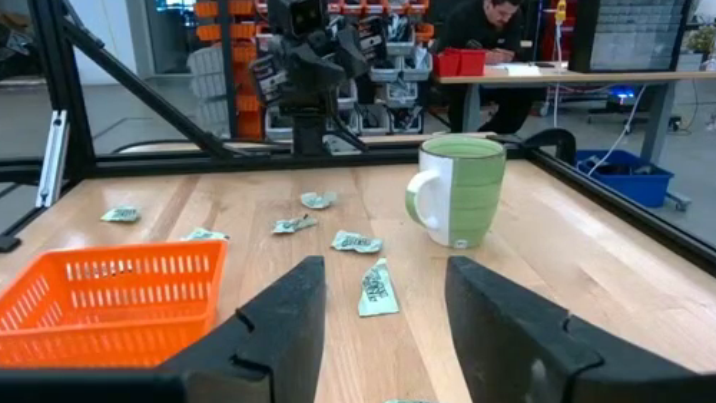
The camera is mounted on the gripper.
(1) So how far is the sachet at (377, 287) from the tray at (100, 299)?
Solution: Close to 9.3 inches.
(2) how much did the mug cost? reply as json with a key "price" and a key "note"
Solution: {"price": null, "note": "can't tell the mug's price from a photo"}
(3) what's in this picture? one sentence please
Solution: a robot gripper's view of a wooden table with a mug, a plastic basket and some small crumpled packets on it, with a workshop behind.
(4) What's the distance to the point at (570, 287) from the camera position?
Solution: About 17.0 inches from the camera.
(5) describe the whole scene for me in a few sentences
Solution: two dark gripper fingers reach over a light wooden tabletop scattered with small pale green packets, with an orange slotted basket on the left and a green and white mug toward the back. a black frame runs around the table. behind it there's a workshop area with racks of bins, another desk and a person in dark clothes looking down.
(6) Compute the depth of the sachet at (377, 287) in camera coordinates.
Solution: Looks like 16.4 inches.
